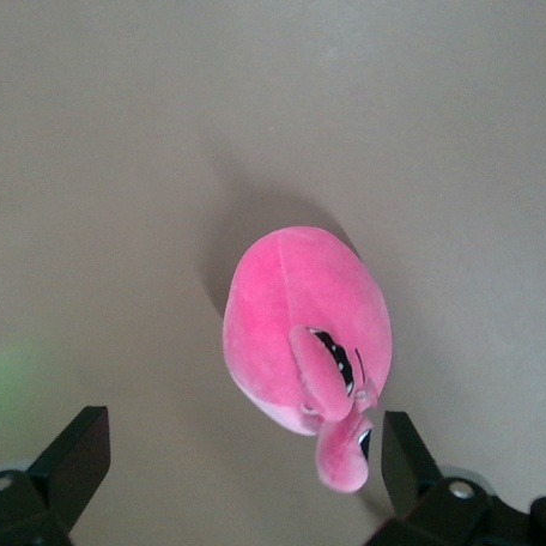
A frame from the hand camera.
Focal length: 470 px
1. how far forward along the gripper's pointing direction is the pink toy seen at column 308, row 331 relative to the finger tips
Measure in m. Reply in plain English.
For the fingertips to be even with the pink toy seen at column 308, row 331, the arm must advance 0.133 m.
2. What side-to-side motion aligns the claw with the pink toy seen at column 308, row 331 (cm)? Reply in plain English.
The side offset from the fingertips to the pink toy seen at column 308, row 331 works out to 3.1 cm right.
